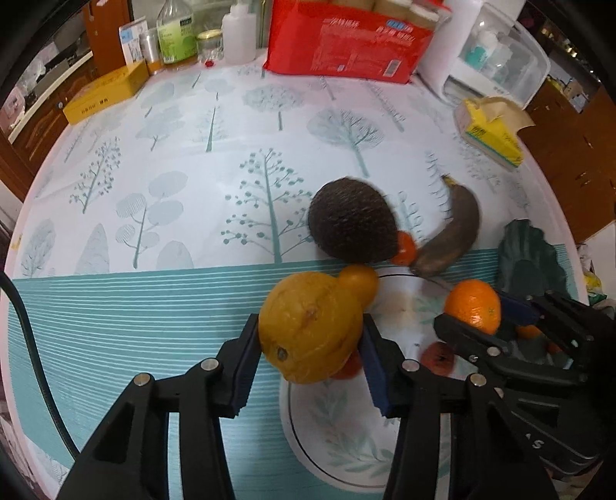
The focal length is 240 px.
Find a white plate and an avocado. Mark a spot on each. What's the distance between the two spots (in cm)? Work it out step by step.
White plate: at (334, 429), depth ≈ 14.1 cm
Avocado: at (351, 221), depth ≈ 14.3 cm
Offset across the image ≈ 14.9 cm
Depth offset = 14.3 - 14.1 = 0.2 cm
Total distance = √(offset across the image² + depth offset²) = √(14.9² + 0.2²) = 14.9 cm
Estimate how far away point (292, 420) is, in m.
0.141
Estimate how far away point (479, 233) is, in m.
0.226
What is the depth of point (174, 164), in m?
0.207
